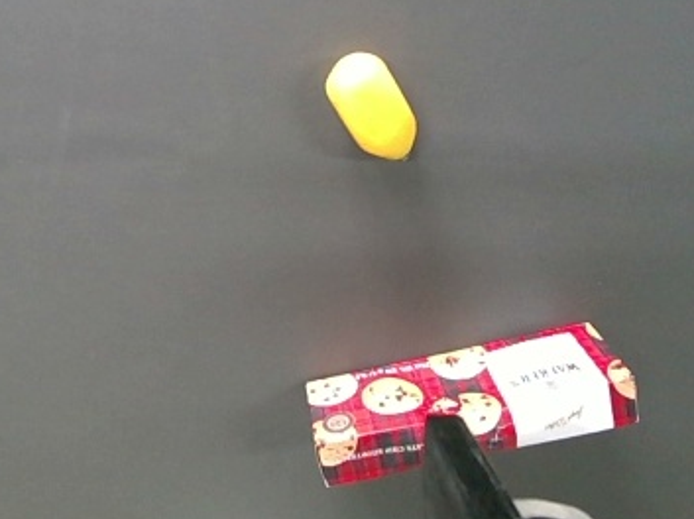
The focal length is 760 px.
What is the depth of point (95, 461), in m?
0.654
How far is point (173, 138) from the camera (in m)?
0.589
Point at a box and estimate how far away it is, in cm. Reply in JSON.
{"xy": [549, 386], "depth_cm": 56.0}
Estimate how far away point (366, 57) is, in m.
0.551
